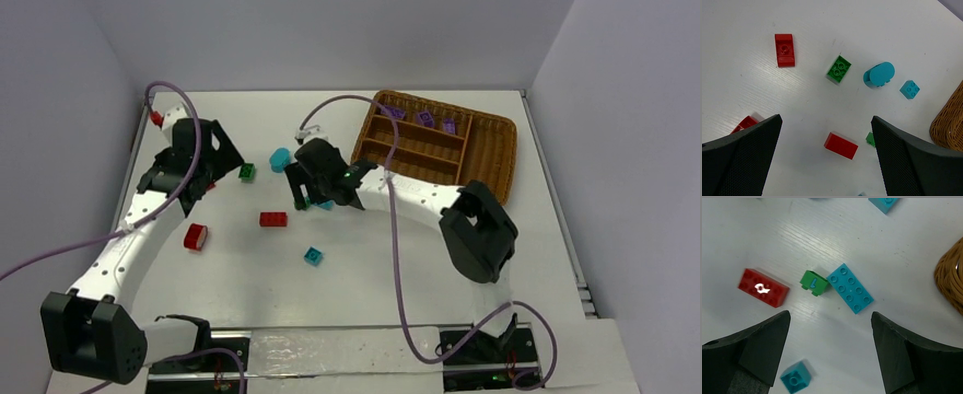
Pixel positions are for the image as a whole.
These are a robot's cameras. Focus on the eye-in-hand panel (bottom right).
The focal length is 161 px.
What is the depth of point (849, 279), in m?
0.21
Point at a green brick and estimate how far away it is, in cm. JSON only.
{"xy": [813, 284], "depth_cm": 20.1}
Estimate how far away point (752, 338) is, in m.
0.09
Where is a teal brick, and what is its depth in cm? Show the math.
Pixel: (849, 294)
Edge pixels: (834, 270), (865, 307)
Apparent size = √((865 - 834)² + (307 - 270)²) = 48 px
Physical size ≈ 6.3 cm
Depth = focal length × physical size / apparent size = 161 × 6.3 / 48 = 21.1 cm
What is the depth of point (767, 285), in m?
0.22
